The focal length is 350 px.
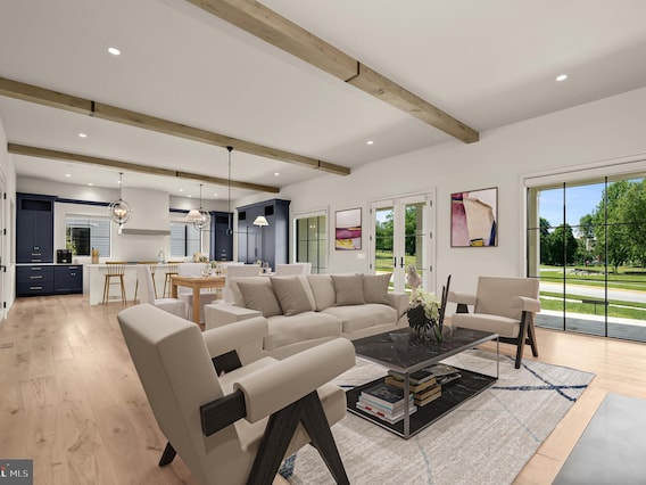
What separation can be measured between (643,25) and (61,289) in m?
11.1

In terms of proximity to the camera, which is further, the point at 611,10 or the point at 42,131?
the point at 42,131

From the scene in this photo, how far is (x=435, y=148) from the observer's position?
596 cm

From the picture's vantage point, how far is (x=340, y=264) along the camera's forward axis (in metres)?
7.77

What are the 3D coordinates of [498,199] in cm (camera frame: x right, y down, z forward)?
(255, -62, 514)

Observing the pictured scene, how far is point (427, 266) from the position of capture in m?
6.02

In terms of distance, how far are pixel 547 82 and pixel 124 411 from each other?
4.92m

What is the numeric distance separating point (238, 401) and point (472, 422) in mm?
1716

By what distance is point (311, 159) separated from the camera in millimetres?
6888

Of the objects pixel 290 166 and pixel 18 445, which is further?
pixel 290 166

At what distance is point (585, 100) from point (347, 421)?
4.58m

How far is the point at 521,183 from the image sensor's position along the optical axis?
489 centimetres

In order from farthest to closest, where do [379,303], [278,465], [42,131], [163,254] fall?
[163,254] > [42,131] > [379,303] > [278,465]

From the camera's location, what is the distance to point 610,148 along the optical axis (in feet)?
13.7

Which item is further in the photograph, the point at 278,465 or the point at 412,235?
the point at 412,235

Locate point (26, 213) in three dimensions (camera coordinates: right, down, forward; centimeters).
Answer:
(-711, -70, 834)

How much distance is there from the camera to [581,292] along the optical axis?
15.3 ft

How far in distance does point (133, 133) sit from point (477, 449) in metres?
5.75

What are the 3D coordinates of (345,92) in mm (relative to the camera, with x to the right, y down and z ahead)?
(256, -1724, 4050)

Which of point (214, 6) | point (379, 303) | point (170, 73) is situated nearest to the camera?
point (214, 6)

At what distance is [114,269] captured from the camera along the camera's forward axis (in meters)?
7.24

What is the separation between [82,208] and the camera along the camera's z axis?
9231mm

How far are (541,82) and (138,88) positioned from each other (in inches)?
173
